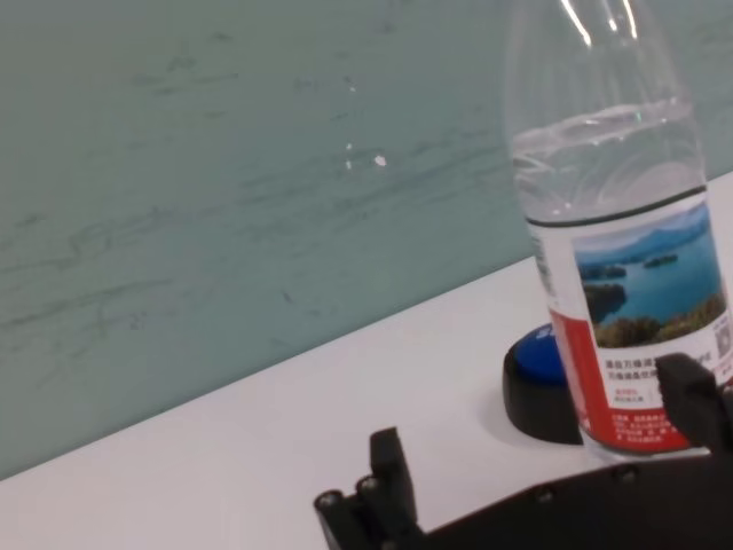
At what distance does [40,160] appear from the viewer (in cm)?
45.8

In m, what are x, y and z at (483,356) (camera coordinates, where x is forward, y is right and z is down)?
(0.449, 0.071, 0.045)

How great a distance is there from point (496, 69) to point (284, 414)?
0.325 m

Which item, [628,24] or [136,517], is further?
[628,24]

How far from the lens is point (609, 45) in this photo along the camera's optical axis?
595mm

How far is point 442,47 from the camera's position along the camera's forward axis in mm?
543

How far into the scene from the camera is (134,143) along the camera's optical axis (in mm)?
476

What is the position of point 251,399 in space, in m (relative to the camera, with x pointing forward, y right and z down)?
(0.493, -0.089, 0.080)

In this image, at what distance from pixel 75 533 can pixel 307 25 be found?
36.6cm

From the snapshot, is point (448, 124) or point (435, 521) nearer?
point (435, 521)

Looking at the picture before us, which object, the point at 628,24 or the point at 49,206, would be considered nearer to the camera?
the point at 49,206

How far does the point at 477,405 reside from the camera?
1.293ft

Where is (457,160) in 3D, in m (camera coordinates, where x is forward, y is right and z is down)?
(0.567, 0.068, -0.104)

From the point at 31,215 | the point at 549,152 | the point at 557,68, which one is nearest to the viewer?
the point at 549,152

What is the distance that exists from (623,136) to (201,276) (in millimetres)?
363

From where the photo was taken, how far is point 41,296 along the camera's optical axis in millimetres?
474

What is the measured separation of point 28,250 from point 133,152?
9.5 cm

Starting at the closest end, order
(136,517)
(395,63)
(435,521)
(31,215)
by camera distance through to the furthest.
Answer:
(435,521)
(136,517)
(31,215)
(395,63)

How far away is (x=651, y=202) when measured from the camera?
0.217 meters

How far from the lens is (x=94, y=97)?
462mm

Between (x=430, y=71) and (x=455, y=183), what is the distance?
91 mm

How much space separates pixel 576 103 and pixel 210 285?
34.6 cm

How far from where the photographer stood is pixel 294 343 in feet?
1.795
